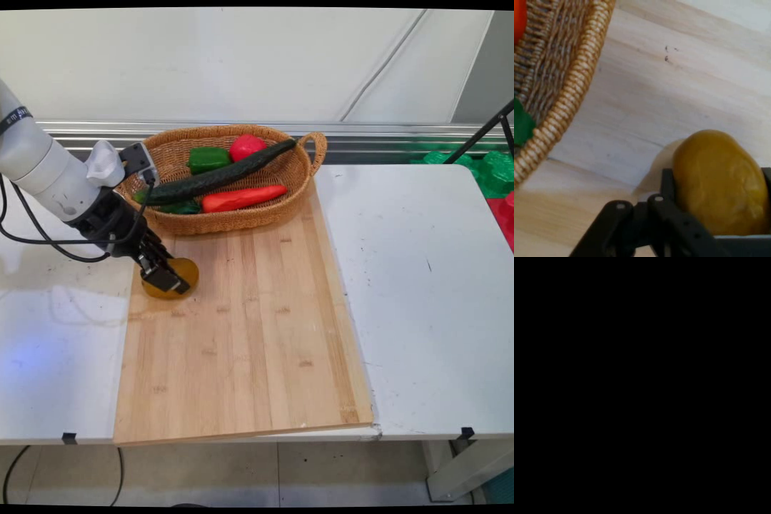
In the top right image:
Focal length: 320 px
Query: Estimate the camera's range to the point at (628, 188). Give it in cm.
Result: 21.4 centimeters
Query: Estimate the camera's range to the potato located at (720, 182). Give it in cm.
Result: 15.4 centimeters
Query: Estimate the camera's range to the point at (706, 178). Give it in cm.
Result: 15.8 centimeters
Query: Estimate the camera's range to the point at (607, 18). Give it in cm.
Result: 16.0 centimeters
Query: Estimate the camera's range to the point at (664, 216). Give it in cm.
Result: 11.6 centimeters
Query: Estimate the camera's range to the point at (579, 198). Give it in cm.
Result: 20.9 centimeters
